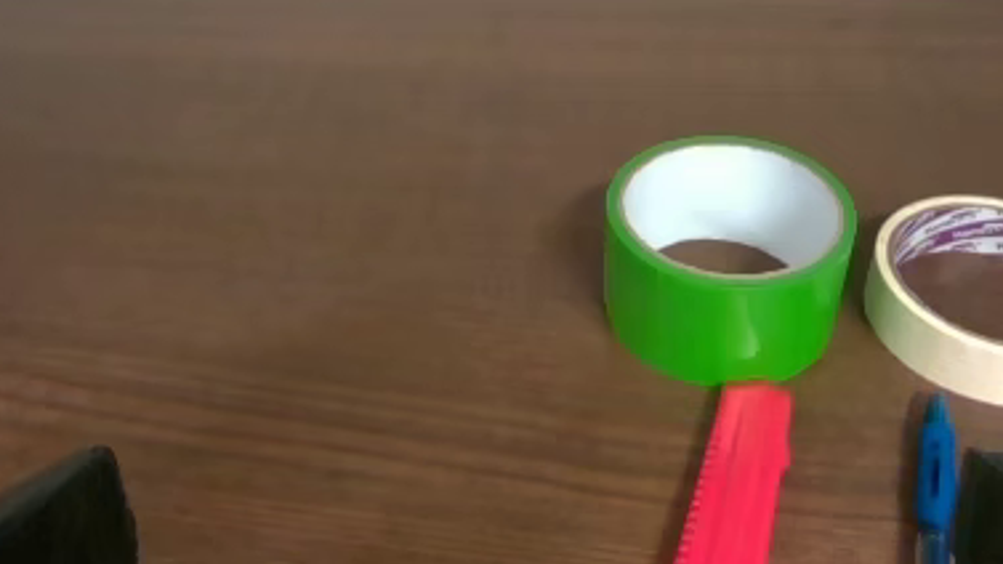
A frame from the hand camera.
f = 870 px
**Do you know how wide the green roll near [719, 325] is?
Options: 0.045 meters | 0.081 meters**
0.081 meters

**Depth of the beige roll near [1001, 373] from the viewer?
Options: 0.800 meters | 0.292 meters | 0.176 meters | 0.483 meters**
0.292 meters

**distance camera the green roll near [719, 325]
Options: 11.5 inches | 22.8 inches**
11.5 inches

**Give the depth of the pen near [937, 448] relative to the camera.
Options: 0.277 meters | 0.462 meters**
0.277 meters

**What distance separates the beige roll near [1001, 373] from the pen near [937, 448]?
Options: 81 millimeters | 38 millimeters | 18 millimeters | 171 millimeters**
38 millimeters

